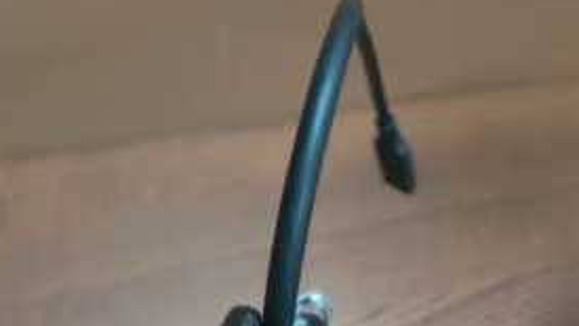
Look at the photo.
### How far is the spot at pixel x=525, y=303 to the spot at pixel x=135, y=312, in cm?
39.5 cm

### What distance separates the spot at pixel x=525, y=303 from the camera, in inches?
28.6 in

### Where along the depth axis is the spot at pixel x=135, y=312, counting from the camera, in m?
0.647 m

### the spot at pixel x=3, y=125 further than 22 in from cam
yes

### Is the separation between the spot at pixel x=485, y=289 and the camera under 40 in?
yes

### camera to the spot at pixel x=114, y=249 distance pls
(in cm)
68.1 cm

